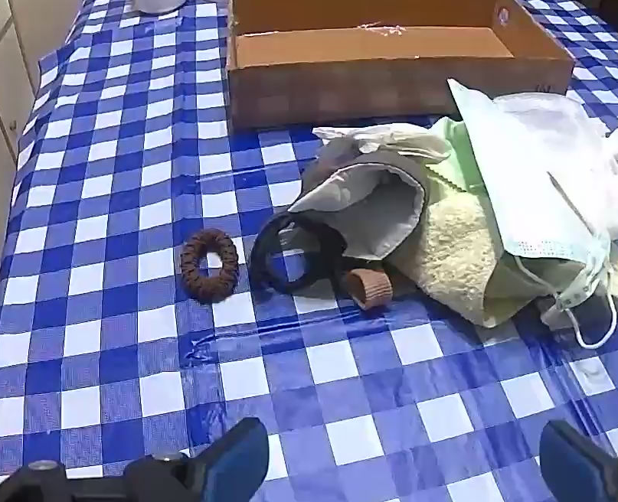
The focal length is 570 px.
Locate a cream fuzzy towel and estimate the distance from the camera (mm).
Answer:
(459,256), 359 mm

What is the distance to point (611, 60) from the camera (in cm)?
65.9

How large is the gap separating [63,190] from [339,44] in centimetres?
35.8

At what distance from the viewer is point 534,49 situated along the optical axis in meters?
0.583

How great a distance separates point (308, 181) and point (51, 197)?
250 millimetres

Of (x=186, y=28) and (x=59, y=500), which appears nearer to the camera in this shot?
(x=59, y=500)

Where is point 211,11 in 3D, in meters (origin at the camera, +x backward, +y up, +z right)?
(-0.749, 0.336, -0.146)

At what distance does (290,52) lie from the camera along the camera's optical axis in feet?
2.091

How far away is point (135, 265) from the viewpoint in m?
0.420

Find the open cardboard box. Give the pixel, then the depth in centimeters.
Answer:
(390, 69), 50.0 centimeters

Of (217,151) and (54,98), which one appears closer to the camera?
(217,151)

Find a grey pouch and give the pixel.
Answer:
(367,210)

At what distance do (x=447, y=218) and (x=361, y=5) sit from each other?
16.12 inches

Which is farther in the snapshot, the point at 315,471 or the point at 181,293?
the point at 181,293

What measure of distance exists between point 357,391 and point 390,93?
297mm

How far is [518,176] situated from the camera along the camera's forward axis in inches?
13.97

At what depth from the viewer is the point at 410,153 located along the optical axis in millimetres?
372

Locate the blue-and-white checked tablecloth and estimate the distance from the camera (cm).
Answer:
[130, 279], 41.0 cm

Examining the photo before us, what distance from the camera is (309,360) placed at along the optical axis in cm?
35.7

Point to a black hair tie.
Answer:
(287, 264)

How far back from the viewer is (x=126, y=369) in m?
0.356

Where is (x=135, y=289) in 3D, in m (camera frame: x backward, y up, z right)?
(-0.403, -0.026, -0.127)
